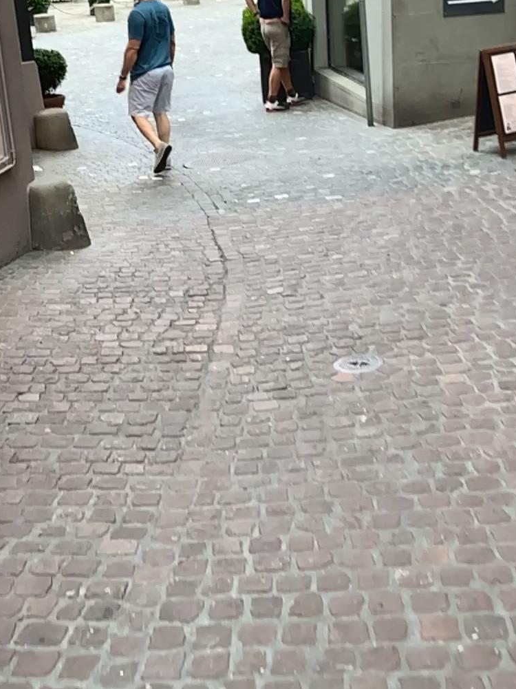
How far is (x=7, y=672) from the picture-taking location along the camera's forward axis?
265cm

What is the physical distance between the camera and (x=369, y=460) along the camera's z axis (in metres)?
3.68

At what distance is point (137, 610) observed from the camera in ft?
9.48

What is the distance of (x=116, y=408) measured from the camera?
426cm

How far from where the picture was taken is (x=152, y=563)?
3115 millimetres

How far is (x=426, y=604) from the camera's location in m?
2.81

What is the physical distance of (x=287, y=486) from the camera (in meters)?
3.54

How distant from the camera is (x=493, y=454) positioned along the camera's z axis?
362 cm

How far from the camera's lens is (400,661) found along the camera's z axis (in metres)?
2.59
